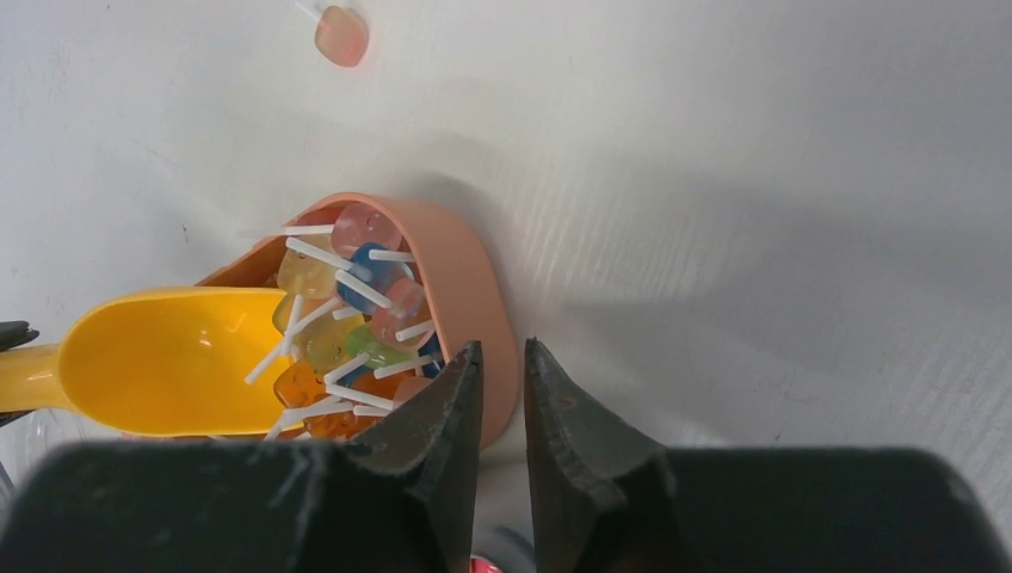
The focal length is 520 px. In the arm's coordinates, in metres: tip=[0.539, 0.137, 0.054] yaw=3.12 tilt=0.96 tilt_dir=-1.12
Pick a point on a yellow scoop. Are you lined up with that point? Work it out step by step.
Yellow scoop: at (153, 361)
Where the gripper would land, going straight down: (558, 337)
Gap right in the picture: about -0.145 m
Gap up in the picture: about -0.013 m
Picture right, in the arm's axes = (cos(yaw), sin(yaw)) = (cos(3.12), sin(3.12)) = (-1.000, 0.022)
Picture up, in the arm's axes = (-sin(yaw), cos(yaw)) = (-0.022, -1.000)
Move = gap right * picture right + gap up * picture up = -0.145 * (-1.000, 0.022) + (-0.013) * (-0.022, -1.000) = (0.145, 0.010) m
Target = tip + move = (0.539, 0.137) + (0.145, 0.010) = (0.684, 0.147) m
Length of the move = sqrt(0.145^2 + 0.010^2) = 0.145 m
Lined up (within 0.02 m)? 0.145 >= 0.02, so no
